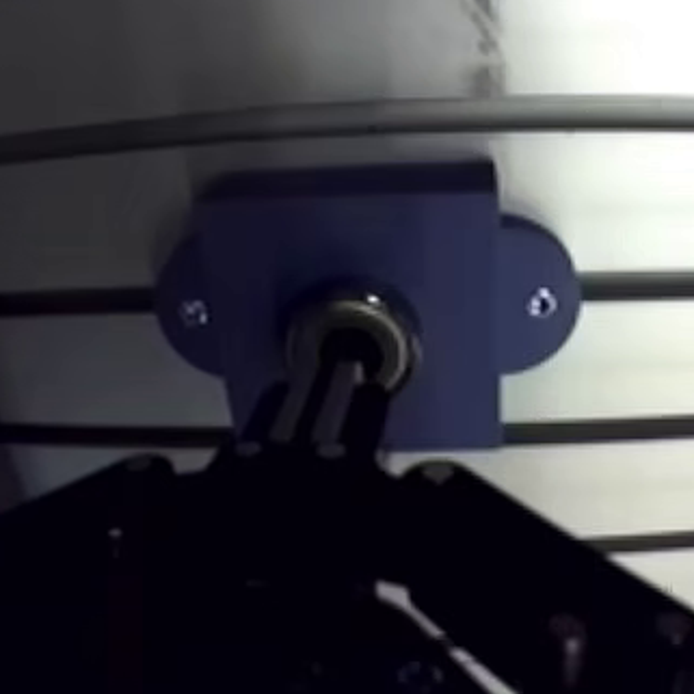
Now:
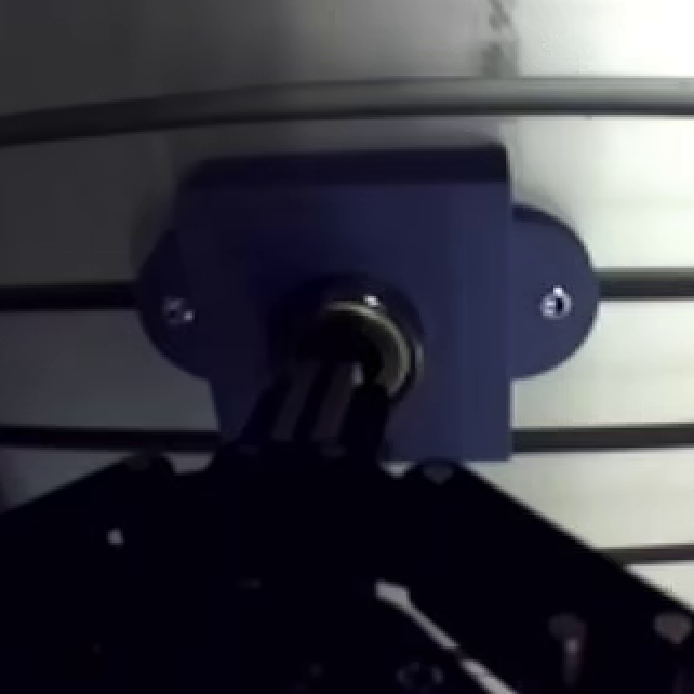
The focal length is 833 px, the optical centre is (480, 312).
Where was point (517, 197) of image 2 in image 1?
[505, 207]
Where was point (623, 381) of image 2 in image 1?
[606, 376]
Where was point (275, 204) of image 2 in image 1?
[285, 214]
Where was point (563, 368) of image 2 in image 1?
[549, 364]
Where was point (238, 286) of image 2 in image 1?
[251, 289]
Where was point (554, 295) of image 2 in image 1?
[540, 296]
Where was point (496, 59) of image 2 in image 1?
[485, 81]
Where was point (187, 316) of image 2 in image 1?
[202, 318]
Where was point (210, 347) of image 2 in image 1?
[224, 346]
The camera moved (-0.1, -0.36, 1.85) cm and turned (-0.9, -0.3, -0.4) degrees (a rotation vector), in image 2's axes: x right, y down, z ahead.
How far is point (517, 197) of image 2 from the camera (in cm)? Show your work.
In image 1: (505, 207)
Lens distortion: small
Without the rotation = (505, 207) rotated by (0.9, 0.3, 0.4) degrees = (510, 194)
Shift in x = 510 - 517 = -7 px, too small to triangulate
Estimated depth ≈ 20.1 cm
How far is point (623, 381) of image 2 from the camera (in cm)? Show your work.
In image 1: (606, 376)
Lens distortion: small
Without the rotation = (606, 376) rotated by (0.9, 0.3, 0.4) degrees = (610, 364)
Shift in y = 364 - 381 = -17 px
Pixels from centre = 364 - 312 = 52 px
Depth = (focal length × move down - pixels from centre × move ahead) / shift = (833 × (-0.36) - 52 × 1.85) / (-17) = (-299.88 - 96.2) / (-17) = -396.08 / (-17) = 23.3 cm
